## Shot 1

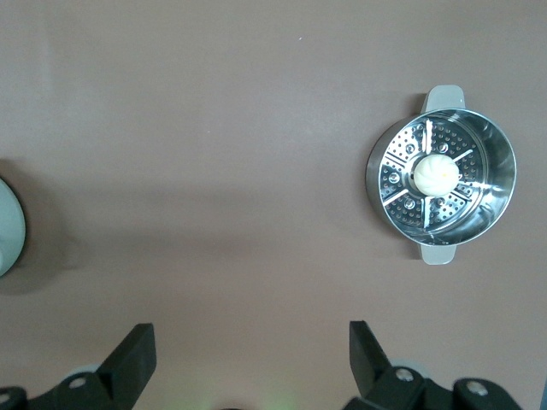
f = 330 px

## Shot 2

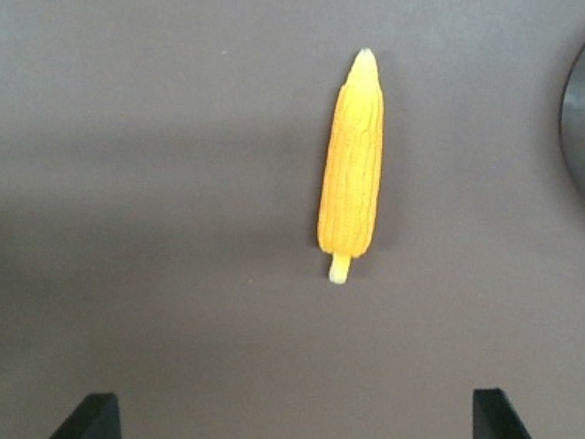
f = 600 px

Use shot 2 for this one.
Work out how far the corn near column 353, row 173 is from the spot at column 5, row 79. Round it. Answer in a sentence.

The actual distance between the corn near column 353, row 173 and the spot at column 5, row 79 is close to 0.33 m.

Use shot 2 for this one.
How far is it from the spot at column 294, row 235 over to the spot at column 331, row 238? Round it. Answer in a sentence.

distance from the spot at column 294, row 235 to the spot at column 331, row 238 is roughly 0.05 m

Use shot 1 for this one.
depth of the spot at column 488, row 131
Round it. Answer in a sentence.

The depth of the spot at column 488, row 131 is 0.58 m.

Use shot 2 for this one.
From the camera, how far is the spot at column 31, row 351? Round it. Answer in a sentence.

The camera is separated from the spot at column 31, row 351 by 0.62 m.

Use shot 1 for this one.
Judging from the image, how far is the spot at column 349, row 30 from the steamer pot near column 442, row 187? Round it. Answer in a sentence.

Going straight from the spot at column 349, row 30 to the steamer pot near column 442, row 187 covers 0.33 m.

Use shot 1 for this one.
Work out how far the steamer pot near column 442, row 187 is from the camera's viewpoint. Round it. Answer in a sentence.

The steamer pot near column 442, row 187 lies at roughly 0.60 m from the camera.

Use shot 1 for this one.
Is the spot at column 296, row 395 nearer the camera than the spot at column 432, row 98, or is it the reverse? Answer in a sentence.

From the camera's viewpoint, the closer of the spot at column 296, row 395 and the spot at column 432, row 98 is the spot at column 432, row 98.

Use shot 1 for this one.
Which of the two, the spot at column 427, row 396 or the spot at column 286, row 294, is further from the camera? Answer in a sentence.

Of the spot at column 427, row 396 and the spot at column 286, row 294, the camera is farther from the spot at column 286, row 294.

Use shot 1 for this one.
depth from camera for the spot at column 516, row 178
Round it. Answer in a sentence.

In camera coordinates, the spot at column 516, row 178 has a depth of 0.63 m.

